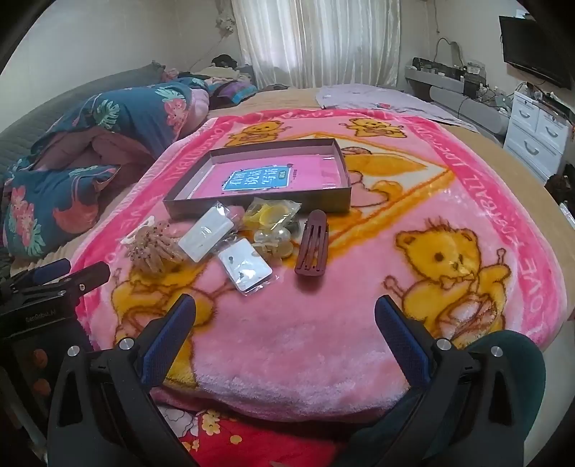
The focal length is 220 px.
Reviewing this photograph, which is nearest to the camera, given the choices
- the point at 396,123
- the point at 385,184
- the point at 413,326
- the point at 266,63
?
the point at 413,326

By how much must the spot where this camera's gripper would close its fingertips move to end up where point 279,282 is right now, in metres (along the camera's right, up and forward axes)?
(-0.008, -0.013, 0.102)

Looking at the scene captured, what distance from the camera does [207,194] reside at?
0.393 metres

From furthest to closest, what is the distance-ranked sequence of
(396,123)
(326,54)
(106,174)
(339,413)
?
1. (326,54)
2. (396,123)
3. (106,174)
4. (339,413)

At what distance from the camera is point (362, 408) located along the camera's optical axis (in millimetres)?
155

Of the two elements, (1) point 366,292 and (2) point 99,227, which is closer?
(1) point 366,292

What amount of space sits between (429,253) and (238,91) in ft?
5.000

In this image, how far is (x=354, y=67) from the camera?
2.079 metres

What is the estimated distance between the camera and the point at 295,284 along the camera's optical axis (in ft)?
0.748

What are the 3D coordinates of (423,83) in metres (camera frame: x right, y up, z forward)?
(1.645, 1.825, 1.756)

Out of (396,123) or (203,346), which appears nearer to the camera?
(203,346)

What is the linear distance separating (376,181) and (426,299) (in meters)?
0.243

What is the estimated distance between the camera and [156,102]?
1.715ft

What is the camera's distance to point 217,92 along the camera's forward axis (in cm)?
118.6

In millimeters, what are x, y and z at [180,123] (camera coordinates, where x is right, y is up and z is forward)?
(-360, 387, 622)

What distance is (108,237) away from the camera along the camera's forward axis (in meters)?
0.350

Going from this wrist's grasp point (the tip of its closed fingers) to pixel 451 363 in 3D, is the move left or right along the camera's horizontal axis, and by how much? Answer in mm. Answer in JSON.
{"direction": "right", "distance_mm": 58}

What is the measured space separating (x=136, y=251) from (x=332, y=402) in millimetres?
293

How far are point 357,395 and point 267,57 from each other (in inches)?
121.46

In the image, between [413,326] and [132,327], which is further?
[132,327]

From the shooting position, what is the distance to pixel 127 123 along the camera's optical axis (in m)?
0.453

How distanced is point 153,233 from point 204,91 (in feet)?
3.899

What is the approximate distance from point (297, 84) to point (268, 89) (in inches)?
17.10

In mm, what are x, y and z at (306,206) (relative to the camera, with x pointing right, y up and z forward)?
(31, 42, 311)

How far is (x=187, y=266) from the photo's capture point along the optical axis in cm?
26.4

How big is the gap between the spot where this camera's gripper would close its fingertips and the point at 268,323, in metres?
0.092

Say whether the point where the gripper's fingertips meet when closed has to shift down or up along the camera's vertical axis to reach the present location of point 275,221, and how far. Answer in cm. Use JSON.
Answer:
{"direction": "up", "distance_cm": 5.3}
